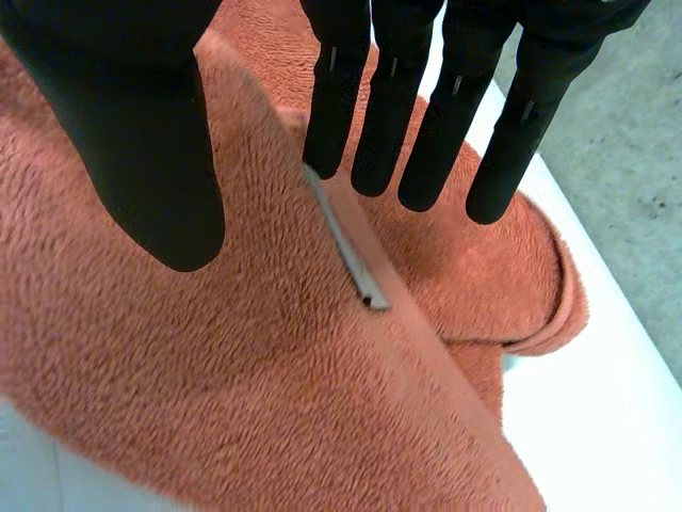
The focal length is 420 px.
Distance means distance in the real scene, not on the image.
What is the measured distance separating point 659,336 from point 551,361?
0.271m

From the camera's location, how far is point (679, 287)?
442 millimetres

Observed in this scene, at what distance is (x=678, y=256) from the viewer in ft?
1.448

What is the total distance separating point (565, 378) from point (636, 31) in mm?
410

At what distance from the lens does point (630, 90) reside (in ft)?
1.524

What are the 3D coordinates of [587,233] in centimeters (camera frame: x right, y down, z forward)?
(30.1, -2.3, 50.1)

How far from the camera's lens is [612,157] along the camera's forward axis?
0.480 m

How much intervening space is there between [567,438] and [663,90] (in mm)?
403

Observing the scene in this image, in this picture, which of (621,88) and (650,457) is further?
(621,88)

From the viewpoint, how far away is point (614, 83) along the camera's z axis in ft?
1.559

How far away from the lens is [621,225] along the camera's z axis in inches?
18.77

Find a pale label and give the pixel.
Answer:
[347, 250]

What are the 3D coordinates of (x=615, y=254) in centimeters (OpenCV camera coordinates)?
(32.3, 0.2, 48.3)

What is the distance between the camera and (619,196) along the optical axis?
0.477 m

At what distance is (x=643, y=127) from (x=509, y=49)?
0.197 meters

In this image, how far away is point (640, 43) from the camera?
45.6 centimetres

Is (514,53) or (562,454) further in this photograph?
(514,53)

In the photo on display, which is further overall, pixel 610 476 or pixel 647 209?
pixel 647 209
